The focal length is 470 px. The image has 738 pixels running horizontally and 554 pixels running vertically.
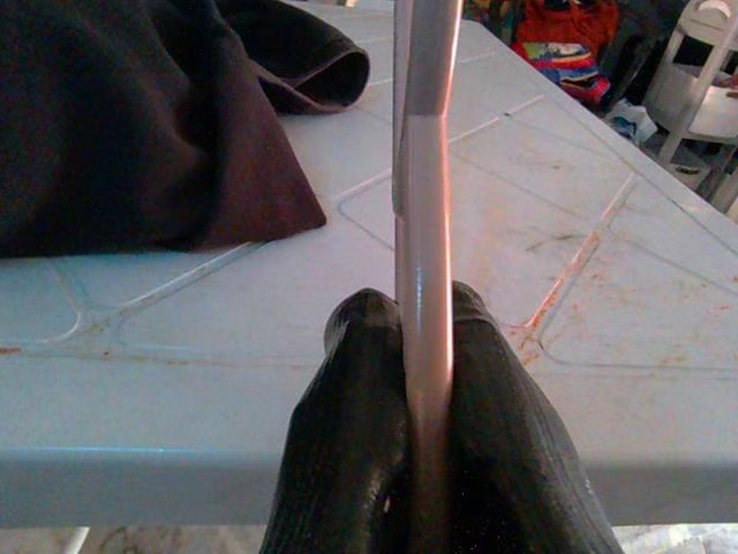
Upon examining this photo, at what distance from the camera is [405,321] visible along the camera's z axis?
2.68 inches

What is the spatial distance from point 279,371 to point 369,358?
0.087m

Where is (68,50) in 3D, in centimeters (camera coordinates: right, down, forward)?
(-9.0, -6.6, 13.9)

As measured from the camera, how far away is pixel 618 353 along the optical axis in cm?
17.8

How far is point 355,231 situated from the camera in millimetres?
215

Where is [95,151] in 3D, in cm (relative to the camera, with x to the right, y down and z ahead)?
(-8.6, -3.7, 14.6)

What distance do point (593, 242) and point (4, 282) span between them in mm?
256

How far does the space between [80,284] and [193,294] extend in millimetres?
39

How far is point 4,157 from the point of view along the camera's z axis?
0.432ft

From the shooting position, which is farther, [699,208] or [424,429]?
[699,208]

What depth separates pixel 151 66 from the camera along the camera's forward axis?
155 millimetres

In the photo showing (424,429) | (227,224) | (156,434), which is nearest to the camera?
(424,429)

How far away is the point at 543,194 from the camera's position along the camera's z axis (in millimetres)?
283

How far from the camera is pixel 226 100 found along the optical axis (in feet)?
0.565

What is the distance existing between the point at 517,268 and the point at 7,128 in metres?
0.194

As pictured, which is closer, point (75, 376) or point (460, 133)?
point (75, 376)

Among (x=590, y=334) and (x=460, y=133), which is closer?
(x=590, y=334)

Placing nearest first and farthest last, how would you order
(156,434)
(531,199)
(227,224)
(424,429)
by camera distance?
(424,429)
(156,434)
(227,224)
(531,199)

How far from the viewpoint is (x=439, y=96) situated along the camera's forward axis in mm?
75

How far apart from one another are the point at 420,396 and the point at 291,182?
14.8cm

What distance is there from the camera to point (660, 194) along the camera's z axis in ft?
0.986

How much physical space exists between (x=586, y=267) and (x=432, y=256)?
17.9 centimetres

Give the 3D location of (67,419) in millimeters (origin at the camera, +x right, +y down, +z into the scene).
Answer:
(-82, 40, 126)
